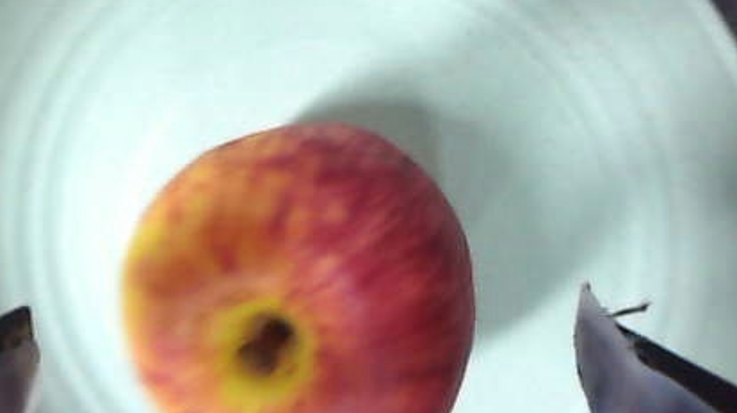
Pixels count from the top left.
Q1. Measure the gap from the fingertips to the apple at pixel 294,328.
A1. roughly 4 mm

